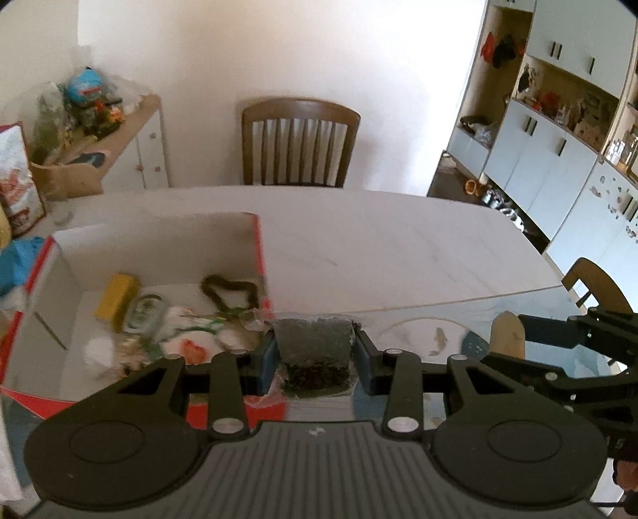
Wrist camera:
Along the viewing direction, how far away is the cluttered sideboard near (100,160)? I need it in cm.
54.2 cm.
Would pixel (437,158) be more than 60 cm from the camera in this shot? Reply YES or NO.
YES.
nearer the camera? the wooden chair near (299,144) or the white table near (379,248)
The white table.
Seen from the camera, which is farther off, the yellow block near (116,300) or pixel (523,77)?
Pixel (523,77).
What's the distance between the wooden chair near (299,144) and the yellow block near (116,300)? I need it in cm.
97.4 cm.
